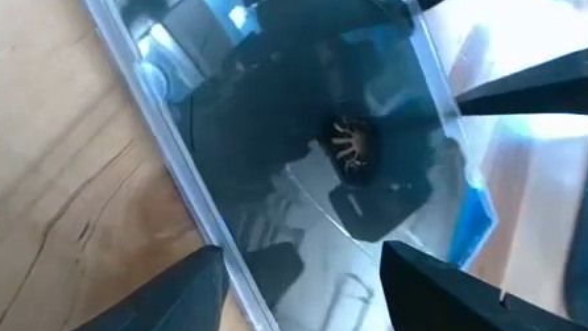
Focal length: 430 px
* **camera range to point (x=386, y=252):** 10.3 cm
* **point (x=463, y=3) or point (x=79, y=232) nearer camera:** point (x=79, y=232)
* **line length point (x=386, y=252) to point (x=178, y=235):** 5.1 cm
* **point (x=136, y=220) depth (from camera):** 9.5 cm
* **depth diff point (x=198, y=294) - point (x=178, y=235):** -2.1 cm
